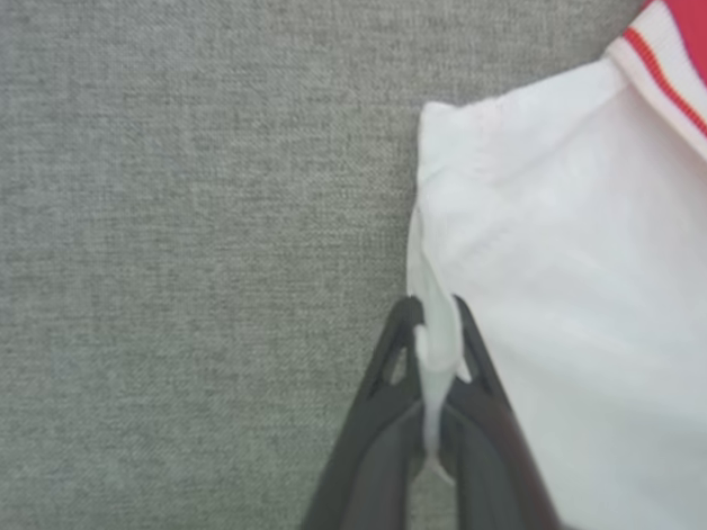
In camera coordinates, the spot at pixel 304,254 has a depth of 126 millimetres.
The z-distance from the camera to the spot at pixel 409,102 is 127 millimetres.
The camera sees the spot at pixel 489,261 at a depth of 122 millimetres.
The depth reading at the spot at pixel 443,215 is 120 millimetres.
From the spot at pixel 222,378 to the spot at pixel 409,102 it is 76 millimetres.
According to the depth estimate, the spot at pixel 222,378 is 127 millimetres from the camera.
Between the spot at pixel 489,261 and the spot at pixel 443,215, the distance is 15 millimetres.
